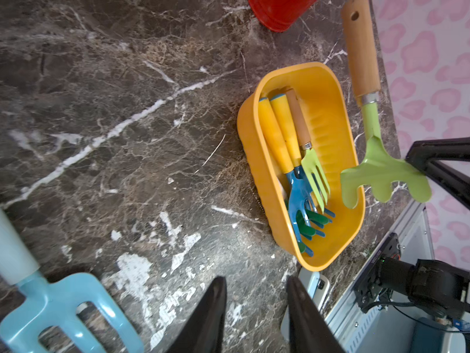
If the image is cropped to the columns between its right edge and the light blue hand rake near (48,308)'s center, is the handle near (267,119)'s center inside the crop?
yes
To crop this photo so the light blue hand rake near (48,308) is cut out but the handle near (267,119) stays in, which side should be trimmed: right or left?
left
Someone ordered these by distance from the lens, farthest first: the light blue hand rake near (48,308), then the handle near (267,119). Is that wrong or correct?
wrong
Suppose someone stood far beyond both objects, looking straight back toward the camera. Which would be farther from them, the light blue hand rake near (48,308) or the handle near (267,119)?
the light blue hand rake
